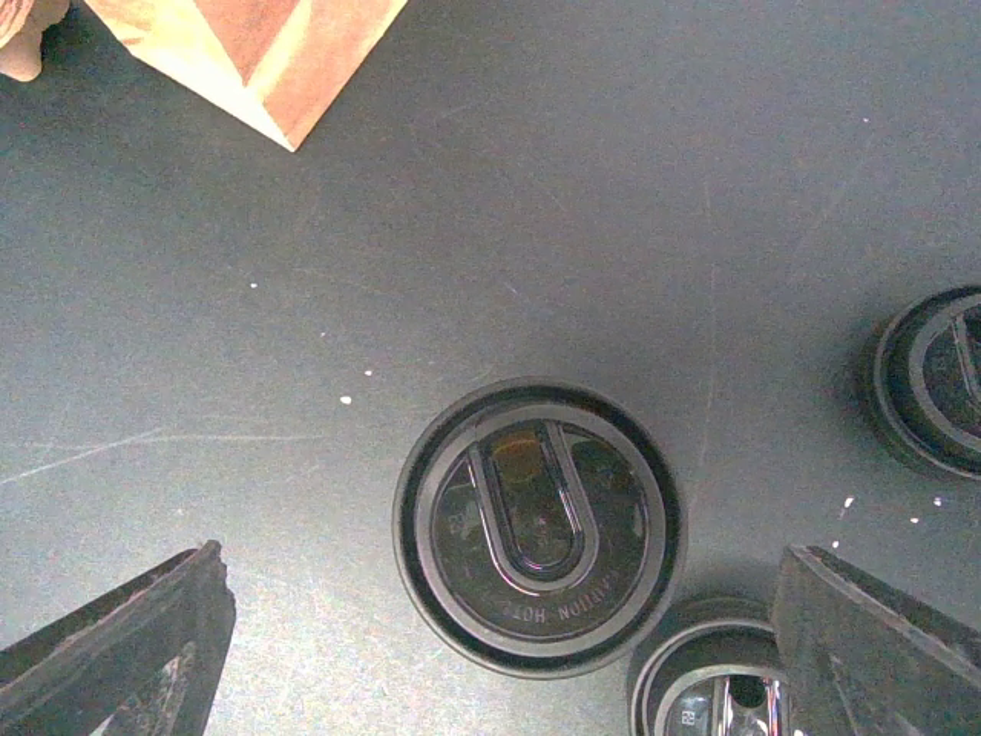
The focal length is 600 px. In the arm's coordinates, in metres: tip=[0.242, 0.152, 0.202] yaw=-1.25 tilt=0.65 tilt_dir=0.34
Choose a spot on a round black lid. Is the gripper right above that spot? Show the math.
Round black lid: pixel (540, 535)
Where the gripper would land: (505, 539)
Offset right in the picture ≈ 0.011 m
Offset up in the picture ≈ 0.001 m
Picture right, in the arm's axes = (cos(yaw), sin(yaw)) = (cos(-1.25), sin(-1.25)) = (0.315, -0.949)
Picture up, in the arm's axes = (-sin(yaw), cos(yaw)) = (0.949, 0.315)
Move = offset right · picture right + offset up · picture up = 0.011 · (0.315, -0.949) + 0.001 · (0.949, 0.315) = (0.004, -0.010) m
New position = tip + move = (0.242, 0.152) + (0.004, -0.010) = (0.246, 0.142) m
Distance to move = √(0.004² + (-0.010)²) = 0.011 m
Lined up (within 0.02 m)? 0.011 < 0.02, so yes
